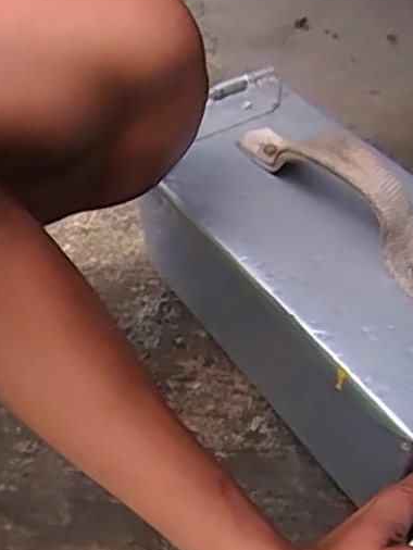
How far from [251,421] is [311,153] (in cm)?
21.1

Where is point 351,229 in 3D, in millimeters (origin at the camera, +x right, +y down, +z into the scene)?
(104, -30, 478)

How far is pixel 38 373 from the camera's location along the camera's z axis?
1.087 ft

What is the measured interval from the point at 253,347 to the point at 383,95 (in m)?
0.467

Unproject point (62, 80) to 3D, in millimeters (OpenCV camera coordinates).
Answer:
(-79, -104, 401)

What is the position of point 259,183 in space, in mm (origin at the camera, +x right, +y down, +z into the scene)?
(41, -66, 520)

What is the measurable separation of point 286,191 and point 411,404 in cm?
20.8

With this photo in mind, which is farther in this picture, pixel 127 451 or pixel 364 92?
pixel 364 92

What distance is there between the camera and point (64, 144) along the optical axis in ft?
1.373

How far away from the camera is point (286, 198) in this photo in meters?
0.506

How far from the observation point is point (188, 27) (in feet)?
1.375

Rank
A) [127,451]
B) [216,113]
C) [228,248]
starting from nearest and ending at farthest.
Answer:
1. [127,451]
2. [228,248]
3. [216,113]

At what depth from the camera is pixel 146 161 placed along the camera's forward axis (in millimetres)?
433

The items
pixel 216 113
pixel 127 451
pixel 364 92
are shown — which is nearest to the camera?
pixel 127 451

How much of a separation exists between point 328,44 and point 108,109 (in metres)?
0.629

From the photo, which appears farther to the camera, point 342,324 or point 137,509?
point 342,324

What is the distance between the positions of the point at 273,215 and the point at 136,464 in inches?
9.24

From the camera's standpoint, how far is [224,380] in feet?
1.840

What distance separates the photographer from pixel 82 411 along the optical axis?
1.085 feet

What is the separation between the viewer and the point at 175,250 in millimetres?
580

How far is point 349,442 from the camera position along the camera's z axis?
1.606ft

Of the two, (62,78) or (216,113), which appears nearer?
(62,78)

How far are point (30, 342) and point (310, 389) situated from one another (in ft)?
0.803
